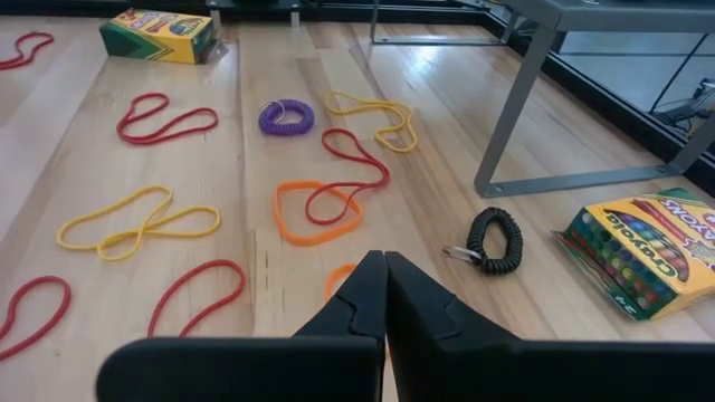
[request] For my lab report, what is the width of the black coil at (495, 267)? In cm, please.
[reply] 3.8 centimetres
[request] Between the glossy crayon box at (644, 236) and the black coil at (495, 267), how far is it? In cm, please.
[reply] 9.9 centimetres
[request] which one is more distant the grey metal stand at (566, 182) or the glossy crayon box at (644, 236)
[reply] the grey metal stand
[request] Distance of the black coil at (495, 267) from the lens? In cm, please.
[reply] 22.1 centimetres
